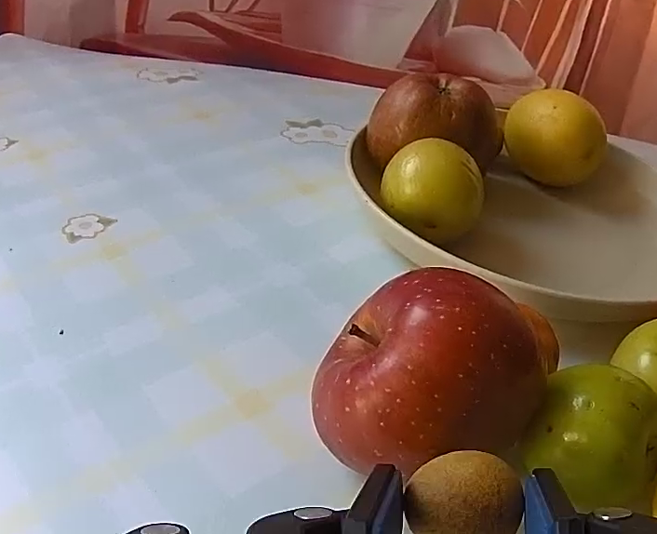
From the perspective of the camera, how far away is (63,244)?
11.67 inches

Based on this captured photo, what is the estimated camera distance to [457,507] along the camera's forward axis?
0.136 meters

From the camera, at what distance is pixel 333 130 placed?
0.423m

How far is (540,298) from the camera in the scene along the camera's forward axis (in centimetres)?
26.0

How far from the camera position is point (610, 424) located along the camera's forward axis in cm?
18.7

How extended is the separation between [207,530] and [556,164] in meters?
0.270

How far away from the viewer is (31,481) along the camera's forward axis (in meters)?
0.195

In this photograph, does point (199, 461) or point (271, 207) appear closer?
point (199, 461)

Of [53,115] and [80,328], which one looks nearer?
[80,328]

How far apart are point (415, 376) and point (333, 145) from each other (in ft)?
0.822

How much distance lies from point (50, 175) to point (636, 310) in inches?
11.40

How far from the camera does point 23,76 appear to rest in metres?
0.453

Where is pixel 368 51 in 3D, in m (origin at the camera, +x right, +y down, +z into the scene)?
(0.031, -0.188, 0.590)

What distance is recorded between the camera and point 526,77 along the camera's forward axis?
0.589 meters

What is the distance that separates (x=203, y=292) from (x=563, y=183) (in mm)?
211

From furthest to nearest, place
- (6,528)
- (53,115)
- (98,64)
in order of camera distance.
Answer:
1. (98,64)
2. (53,115)
3. (6,528)

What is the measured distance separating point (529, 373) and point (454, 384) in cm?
2.5

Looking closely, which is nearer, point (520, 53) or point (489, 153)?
point (489, 153)

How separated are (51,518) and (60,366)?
6.5 cm

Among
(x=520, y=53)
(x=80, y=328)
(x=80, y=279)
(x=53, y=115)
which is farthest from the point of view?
(x=520, y=53)

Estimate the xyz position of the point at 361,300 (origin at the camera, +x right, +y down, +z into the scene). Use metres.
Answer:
(0.014, 0.014, 0.287)

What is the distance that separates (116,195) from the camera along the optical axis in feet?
1.093

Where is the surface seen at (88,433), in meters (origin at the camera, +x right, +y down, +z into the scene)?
(-0.080, 0.052, 0.214)
